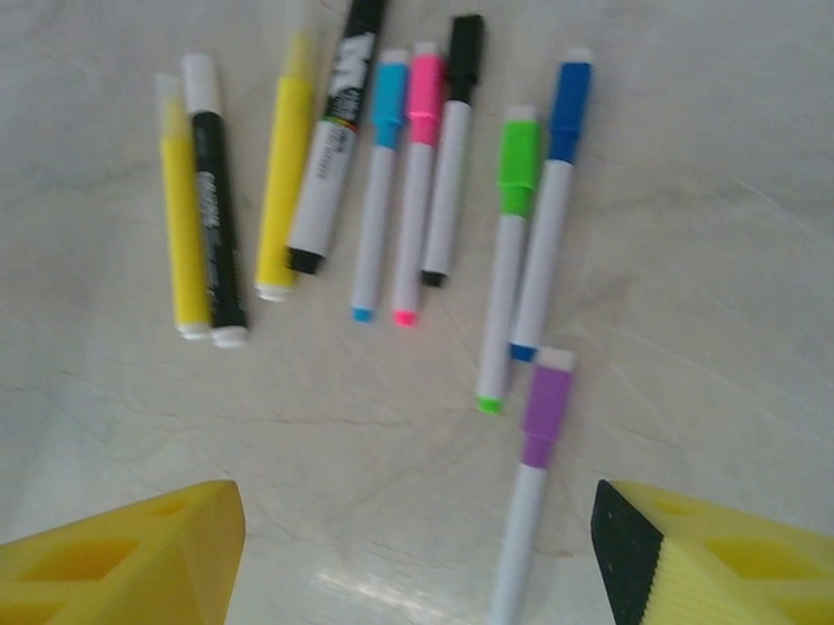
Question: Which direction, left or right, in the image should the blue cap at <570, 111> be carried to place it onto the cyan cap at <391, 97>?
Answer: left

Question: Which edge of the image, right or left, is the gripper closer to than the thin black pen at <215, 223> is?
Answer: right

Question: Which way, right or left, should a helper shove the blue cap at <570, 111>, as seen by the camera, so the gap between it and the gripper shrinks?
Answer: left

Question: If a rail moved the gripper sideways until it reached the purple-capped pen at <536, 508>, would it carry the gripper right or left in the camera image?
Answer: right

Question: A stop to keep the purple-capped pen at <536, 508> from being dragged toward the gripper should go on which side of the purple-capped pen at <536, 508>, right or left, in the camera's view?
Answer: left

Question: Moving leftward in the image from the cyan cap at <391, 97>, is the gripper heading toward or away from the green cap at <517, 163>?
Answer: away from

